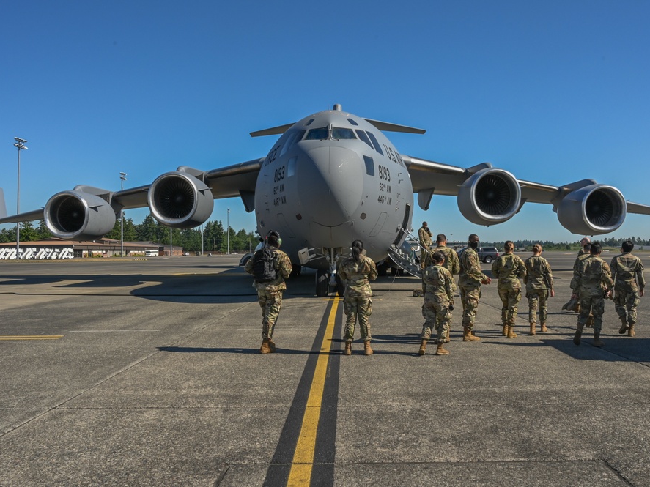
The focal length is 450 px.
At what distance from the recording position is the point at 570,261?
42.7 meters

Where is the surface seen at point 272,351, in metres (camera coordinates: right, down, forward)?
(-0.70, 1.43, 6.02)

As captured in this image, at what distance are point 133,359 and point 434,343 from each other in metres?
4.07

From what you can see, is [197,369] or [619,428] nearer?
[619,428]

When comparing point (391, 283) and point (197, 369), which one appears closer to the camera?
point (197, 369)

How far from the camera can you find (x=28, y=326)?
8230 millimetres

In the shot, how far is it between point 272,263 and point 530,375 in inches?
138

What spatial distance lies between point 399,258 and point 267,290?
287 inches

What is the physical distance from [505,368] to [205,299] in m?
8.75

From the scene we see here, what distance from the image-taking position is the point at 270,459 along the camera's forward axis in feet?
9.70

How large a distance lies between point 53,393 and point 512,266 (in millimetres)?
6414

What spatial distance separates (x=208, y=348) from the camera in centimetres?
623

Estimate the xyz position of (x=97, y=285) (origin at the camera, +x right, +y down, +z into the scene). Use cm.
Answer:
(-859, 158, 1729)

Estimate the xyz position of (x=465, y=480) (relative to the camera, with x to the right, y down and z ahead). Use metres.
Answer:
(0.83, 1.40, 2.63)

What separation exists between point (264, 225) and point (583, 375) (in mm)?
8795

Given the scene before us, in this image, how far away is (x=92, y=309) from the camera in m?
10.5

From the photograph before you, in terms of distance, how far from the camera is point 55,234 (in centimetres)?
1601

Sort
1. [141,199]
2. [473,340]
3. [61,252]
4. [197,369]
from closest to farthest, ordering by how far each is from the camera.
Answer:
[197,369] < [473,340] < [141,199] < [61,252]

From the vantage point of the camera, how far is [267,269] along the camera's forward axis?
6.22m

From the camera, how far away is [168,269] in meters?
30.1

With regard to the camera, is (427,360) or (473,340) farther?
(473,340)

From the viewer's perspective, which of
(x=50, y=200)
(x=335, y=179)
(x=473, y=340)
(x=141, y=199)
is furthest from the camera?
(x=141, y=199)

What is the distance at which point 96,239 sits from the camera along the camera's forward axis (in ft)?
54.9
